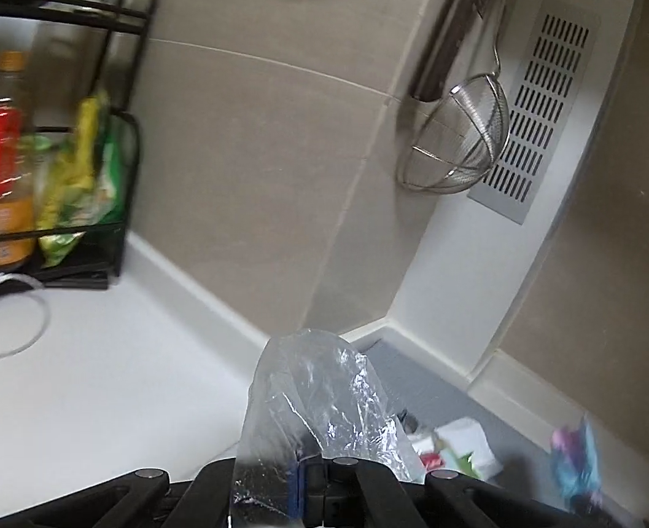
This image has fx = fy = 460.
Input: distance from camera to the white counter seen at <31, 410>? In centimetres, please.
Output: 34.6 centimetres
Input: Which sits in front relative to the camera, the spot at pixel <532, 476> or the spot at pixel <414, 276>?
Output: the spot at pixel <532, 476>
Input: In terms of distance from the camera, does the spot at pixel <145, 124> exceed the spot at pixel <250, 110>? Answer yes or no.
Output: yes
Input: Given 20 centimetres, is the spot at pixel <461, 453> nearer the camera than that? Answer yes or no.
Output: no
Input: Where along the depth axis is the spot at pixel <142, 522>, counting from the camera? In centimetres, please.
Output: 7.0 centimetres
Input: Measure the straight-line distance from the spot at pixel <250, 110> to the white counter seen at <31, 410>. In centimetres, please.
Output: 37.3 centimetres
